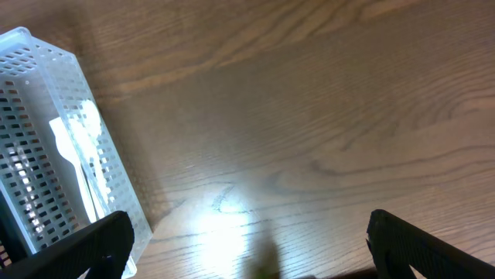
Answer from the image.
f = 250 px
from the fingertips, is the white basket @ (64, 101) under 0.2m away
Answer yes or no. no
